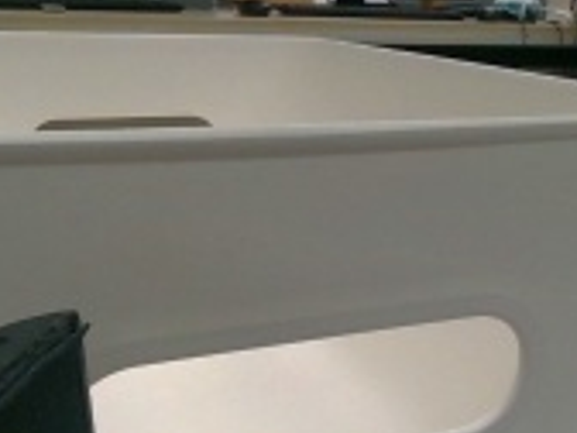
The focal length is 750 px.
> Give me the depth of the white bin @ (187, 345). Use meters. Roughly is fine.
0.12 meters
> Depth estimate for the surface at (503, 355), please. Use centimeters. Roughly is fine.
22 centimeters
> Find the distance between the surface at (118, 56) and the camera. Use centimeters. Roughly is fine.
35 centimeters
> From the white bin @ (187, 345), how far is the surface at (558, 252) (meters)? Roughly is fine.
0.07 meters
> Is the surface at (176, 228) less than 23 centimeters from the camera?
Yes
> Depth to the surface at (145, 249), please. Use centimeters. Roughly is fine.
11 centimeters
